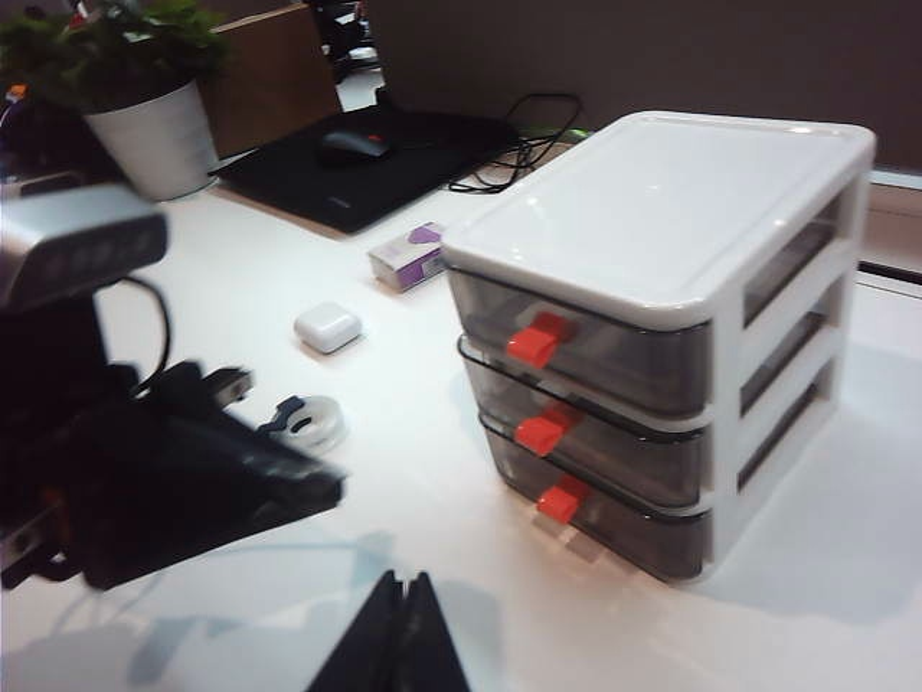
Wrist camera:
Is the target, the drawer at x=654, y=464, left or right of where the fingers are?
Answer:
Hmm, right.
would 7 cm of forward travel leave the gripper short of the drawer at x=654, y=464
Answer yes or no.
Answer:
yes
